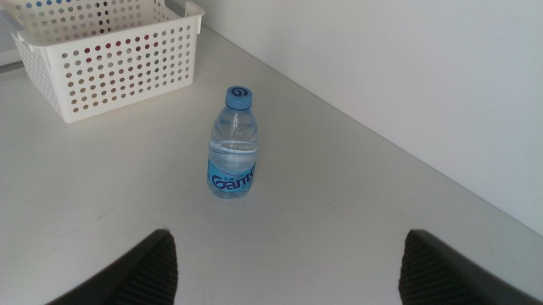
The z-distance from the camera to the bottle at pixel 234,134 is 18.1 in.
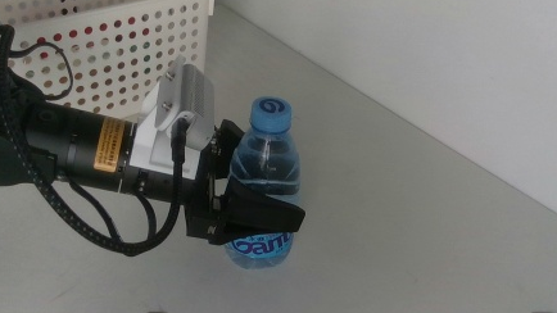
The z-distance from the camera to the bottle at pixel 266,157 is 17.9 in.
